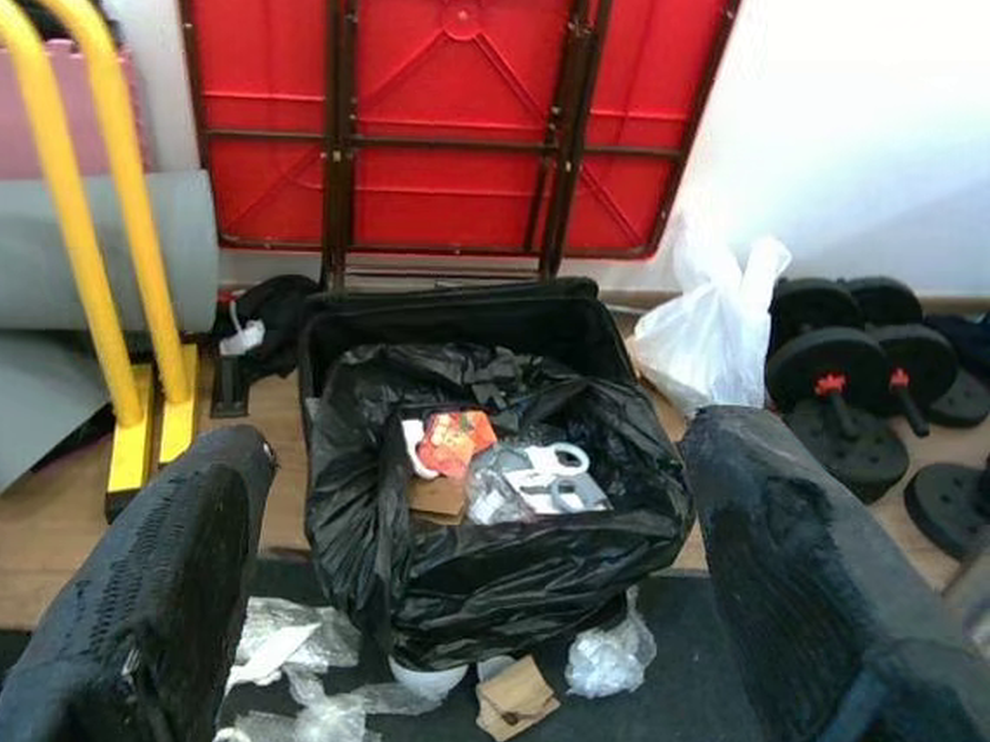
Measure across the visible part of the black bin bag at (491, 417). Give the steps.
Physical size ≈ 48.1 cm
Endpoints: (481, 290), (510, 652)
Size in pixels = sqrt((510 - 481)^2 + (652 - 290)^2) = 363 px
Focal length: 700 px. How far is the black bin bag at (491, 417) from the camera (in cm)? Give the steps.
Depth = focal length * physical size / size in pixels = 700 * 48.1 / 363 = 92.8 cm
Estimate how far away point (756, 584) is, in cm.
7.8
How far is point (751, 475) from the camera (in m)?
0.08
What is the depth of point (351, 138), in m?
1.11
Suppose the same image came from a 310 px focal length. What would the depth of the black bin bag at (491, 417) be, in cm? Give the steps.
Depth = focal length * physical size / size in pixels = 310 * 48.1 / 363 = 41.1 cm
